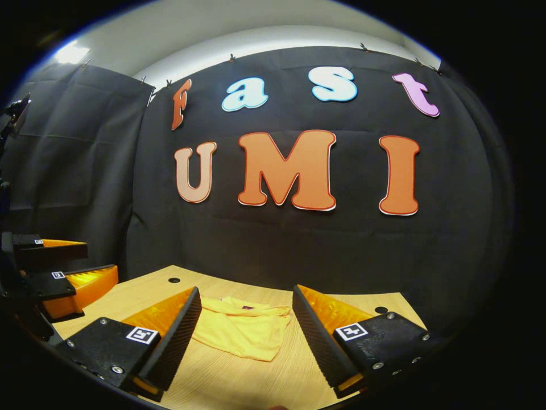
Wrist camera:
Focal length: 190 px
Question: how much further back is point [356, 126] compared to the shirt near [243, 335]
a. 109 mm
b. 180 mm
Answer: b

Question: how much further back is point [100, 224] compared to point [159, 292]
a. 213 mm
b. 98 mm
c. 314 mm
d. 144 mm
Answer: b

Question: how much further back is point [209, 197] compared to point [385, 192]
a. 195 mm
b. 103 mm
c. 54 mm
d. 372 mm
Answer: a

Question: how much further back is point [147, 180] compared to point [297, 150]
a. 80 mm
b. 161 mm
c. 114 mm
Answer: b

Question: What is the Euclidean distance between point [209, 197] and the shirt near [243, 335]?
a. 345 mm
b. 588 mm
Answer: b

